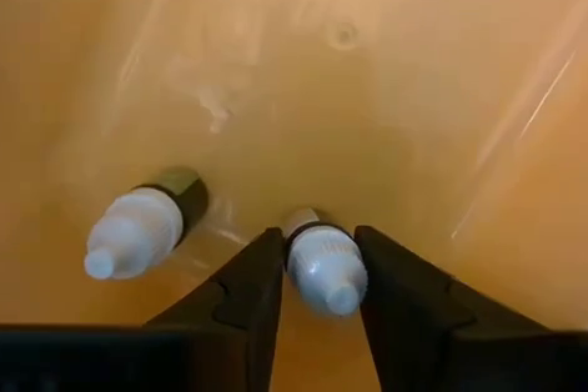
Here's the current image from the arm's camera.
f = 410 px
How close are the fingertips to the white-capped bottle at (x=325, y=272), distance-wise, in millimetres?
26 millimeters
